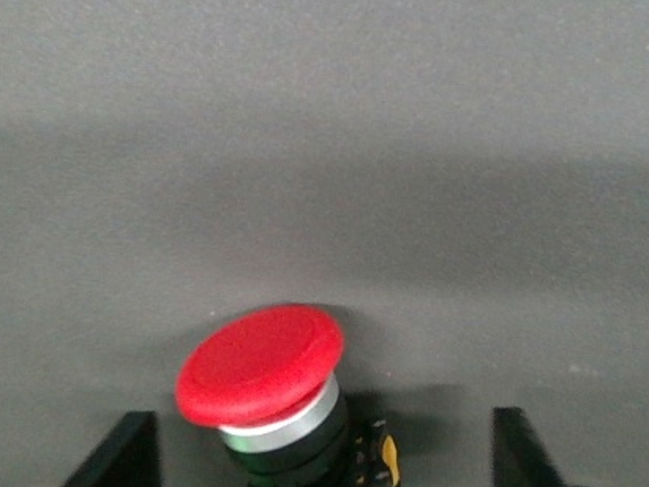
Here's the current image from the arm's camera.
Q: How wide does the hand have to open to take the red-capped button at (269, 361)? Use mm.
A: 39mm
